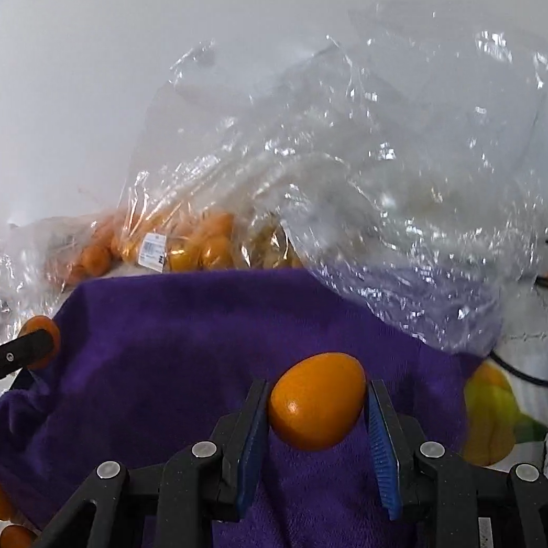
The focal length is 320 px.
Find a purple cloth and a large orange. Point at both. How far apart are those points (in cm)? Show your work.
Purple cloth: pixel (155, 357), depth ≈ 22.3 cm
Large orange: pixel (316, 402), depth ≈ 10.4 cm
Gap across the image ≈ 12.3 cm
Depth gap = 22.3 - 10.4 = 11.9 cm
Straight-line distance = √(gap across the image² + depth gap²) = √(12.3² + 11.9²) = 17.1 cm
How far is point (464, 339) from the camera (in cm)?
14.4
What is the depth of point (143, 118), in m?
0.32
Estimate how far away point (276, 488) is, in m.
0.14
